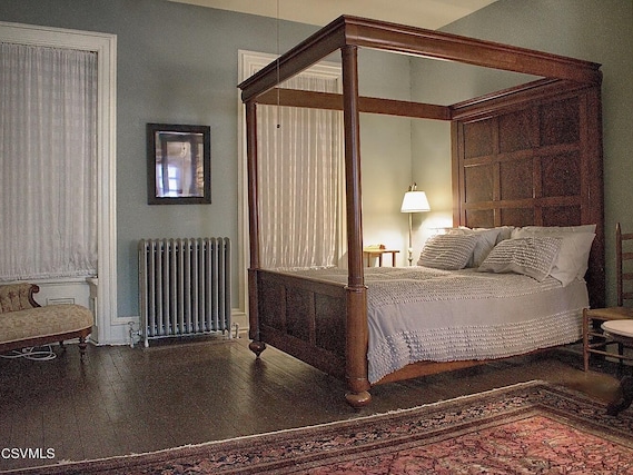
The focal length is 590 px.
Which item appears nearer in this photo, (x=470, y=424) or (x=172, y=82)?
(x=470, y=424)

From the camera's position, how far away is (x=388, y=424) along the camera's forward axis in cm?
302

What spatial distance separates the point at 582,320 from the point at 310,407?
2.11 metres

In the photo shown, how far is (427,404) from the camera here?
11.0 feet

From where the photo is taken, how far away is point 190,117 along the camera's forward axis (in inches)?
214

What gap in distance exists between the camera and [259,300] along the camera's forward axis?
462cm

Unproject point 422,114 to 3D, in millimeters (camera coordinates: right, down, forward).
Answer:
(998, -1166, 5612)

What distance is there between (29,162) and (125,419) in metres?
2.70

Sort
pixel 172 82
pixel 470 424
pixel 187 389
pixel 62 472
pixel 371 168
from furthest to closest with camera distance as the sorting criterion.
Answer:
1. pixel 371 168
2. pixel 172 82
3. pixel 187 389
4. pixel 470 424
5. pixel 62 472

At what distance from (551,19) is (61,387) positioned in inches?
182

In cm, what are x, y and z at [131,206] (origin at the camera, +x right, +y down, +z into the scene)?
(-163, -27, 522)

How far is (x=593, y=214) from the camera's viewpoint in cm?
444

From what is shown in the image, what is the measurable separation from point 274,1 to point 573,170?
117 inches

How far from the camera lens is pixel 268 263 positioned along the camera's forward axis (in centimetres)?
568

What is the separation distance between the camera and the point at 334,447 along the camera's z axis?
272cm

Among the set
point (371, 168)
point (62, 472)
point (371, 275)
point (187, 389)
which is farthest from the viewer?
point (371, 168)

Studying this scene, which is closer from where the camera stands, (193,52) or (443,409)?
(443,409)

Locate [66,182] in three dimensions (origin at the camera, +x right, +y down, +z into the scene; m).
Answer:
(-2.13, -0.46, 5.02)

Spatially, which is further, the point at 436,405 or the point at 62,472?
the point at 436,405

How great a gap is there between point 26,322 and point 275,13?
140 inches

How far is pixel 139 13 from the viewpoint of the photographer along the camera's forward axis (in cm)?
524

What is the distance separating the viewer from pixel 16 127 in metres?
4.81

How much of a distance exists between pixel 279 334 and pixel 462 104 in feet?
9.42
